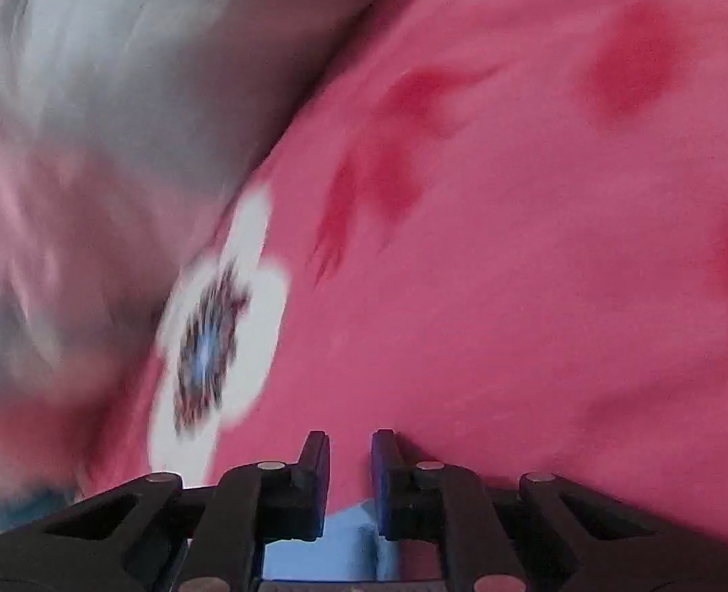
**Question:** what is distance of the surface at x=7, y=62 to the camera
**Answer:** ~33.9 cm.

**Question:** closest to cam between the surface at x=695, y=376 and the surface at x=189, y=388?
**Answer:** The surface at x=695, y=376.

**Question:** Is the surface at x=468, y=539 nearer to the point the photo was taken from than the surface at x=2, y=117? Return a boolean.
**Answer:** True

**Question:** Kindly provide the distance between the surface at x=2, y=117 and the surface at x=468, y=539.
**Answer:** ~48.5 cm.

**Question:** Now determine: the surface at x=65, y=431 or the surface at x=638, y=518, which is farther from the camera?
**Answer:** The surface at x=65, y=431.

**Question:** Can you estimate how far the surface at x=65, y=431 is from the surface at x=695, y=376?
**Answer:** ~67.1 cm.

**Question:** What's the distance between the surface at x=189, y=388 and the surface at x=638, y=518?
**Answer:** ~31.7 cm.

